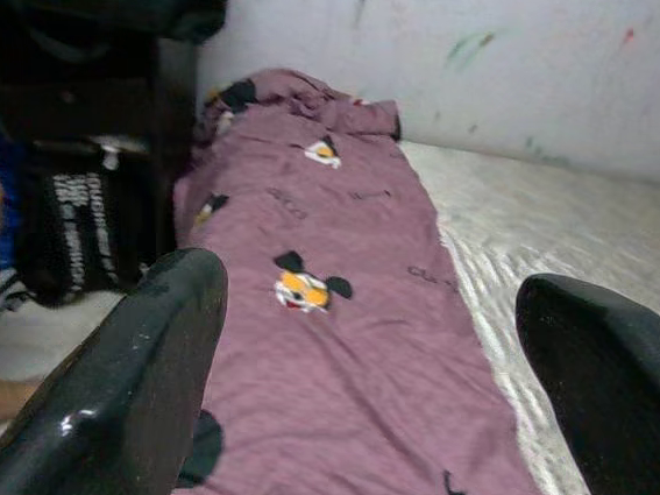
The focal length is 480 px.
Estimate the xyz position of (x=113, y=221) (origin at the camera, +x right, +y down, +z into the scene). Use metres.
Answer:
(-0.490, -0.058, 1.083)

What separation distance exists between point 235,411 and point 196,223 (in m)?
0.453

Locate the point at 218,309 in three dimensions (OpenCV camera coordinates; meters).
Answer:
(-0.023, 0.013, 0.099)

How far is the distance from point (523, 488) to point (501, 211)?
0.729 metres

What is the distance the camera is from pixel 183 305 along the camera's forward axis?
7.5 cm

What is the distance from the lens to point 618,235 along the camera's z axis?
1.106 meters

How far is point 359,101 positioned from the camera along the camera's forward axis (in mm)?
1292

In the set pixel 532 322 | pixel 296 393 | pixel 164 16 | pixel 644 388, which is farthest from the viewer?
pixel 164 16

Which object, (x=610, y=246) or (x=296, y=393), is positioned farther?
(x=610, y=246)

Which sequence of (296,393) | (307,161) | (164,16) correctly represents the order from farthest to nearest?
(307,161) > (164,16) > (296,393)

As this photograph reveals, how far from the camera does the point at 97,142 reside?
38.47 inches

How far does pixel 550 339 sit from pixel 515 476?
47.7 centimetres

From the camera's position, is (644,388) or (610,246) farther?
(610,246)

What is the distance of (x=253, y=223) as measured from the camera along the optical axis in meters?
0.818

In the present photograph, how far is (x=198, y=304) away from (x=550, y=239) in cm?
106.3

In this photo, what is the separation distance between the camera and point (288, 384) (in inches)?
21.59

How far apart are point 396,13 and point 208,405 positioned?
3.549ft

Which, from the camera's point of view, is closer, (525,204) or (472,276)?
(472,276)

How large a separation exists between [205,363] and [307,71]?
128.3cm

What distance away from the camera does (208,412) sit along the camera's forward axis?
1.649 feet

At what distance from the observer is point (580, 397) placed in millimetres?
77

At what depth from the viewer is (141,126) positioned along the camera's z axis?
3.176ft

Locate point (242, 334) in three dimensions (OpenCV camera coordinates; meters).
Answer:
(-0.111, 0.111, 0.606)
